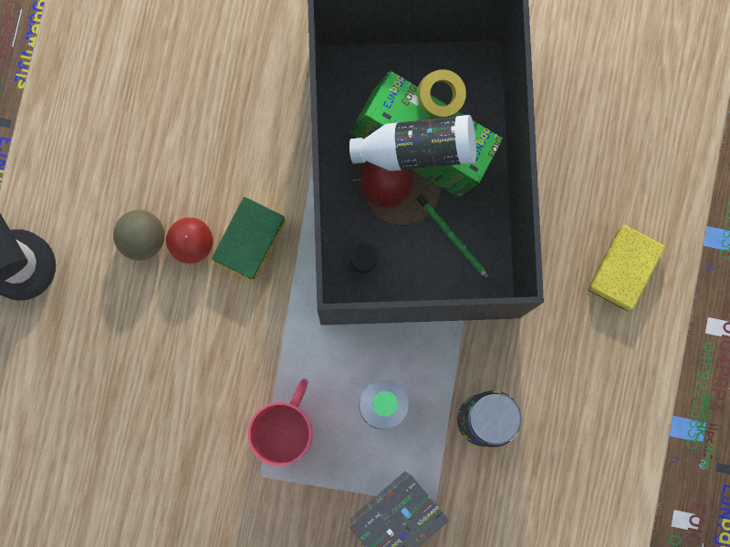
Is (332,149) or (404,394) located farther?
(332,149)

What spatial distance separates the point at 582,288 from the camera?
1789mm

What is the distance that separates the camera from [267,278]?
1.785 metres

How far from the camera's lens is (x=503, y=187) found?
1.800 m

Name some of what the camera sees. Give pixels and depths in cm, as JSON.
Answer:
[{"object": "mug", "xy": [281, 430], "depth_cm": 175.8}, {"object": "bottle", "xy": [418, 144], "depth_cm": 158.7}]

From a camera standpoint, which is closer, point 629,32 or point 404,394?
point 404,394

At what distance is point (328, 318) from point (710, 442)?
1.190 m

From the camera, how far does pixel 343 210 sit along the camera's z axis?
5.884 feet

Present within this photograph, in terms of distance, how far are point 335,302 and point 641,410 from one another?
1.386ft

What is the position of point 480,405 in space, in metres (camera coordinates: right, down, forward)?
(0.137, 0.157, 1.622)

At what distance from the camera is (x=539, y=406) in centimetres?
177.0

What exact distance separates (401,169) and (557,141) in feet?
0.964

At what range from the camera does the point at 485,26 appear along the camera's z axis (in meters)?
1.759

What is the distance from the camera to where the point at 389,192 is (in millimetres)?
1727

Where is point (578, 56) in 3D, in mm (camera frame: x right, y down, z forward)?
(286, -291, 1826)

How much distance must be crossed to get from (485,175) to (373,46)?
9.03 inches

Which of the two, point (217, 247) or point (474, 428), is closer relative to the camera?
point (474, 428)

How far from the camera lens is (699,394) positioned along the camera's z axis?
2.614 m
